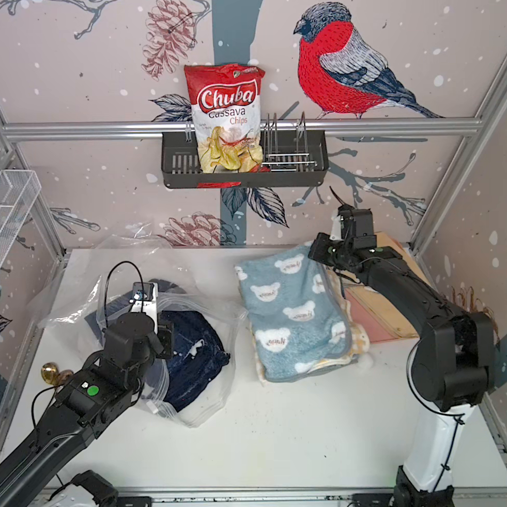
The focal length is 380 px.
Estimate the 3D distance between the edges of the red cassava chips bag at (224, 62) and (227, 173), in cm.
23.7
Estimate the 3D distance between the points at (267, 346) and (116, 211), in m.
0.661
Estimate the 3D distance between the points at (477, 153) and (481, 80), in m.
0.179
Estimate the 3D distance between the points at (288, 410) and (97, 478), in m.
0.437
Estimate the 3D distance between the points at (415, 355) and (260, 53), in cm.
72.4
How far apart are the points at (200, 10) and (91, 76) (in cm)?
29.4
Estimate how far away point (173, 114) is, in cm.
96.4
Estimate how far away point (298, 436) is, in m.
0.853
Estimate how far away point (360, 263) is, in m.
0.709
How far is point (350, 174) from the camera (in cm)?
110.8
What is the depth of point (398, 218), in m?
1.226
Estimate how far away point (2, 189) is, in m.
0.920
